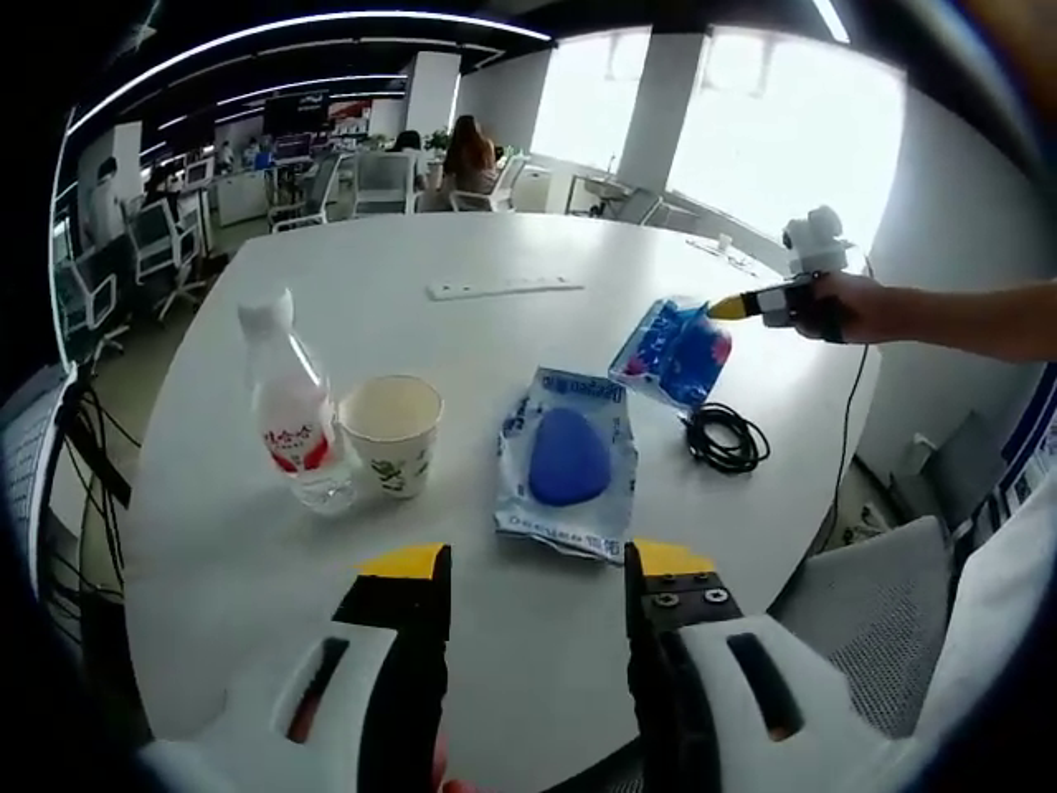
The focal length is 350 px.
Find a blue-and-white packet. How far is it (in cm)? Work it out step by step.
Location: (567, 463)
Endpoints: (499, 451), (634, 476)
Size in pixels = √((634 − 499)² + (476 − 451)²) = 137 px
Actual size ≈ 12.4 cm
Depth = focal length × actual size / size in pixels = 350 × 12.4 / 137 = 31.7 cm
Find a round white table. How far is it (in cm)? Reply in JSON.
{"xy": [479, 612], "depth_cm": 20.0}
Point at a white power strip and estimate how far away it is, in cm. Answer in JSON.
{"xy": [504, 288], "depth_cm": 57.0}
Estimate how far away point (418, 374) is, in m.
0.370
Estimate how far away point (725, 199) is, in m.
2.155
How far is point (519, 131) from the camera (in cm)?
383.6
